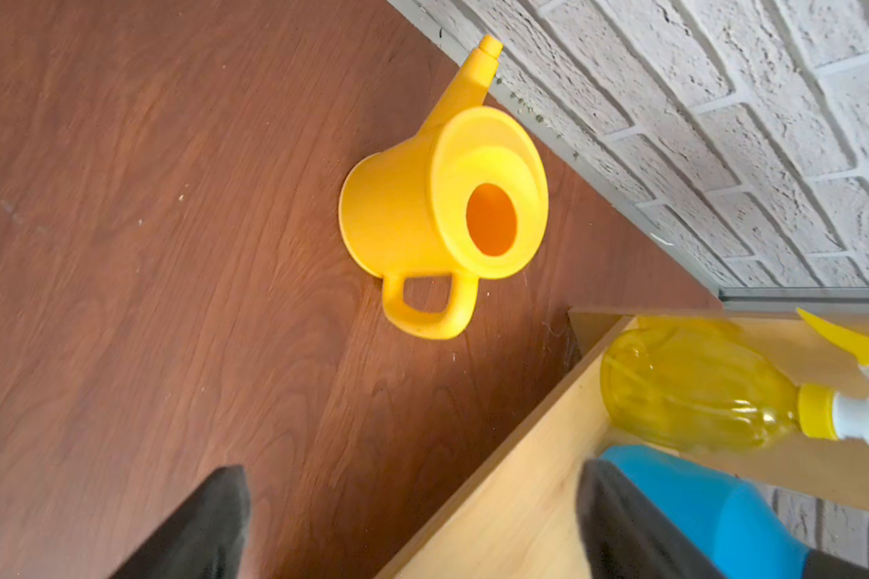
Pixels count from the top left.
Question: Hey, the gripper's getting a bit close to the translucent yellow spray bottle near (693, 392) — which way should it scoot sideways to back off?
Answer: left

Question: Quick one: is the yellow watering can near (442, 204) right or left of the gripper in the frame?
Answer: right

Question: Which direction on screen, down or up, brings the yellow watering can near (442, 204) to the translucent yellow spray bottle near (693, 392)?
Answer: down

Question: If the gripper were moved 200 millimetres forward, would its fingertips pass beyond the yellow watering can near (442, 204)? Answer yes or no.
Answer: yes

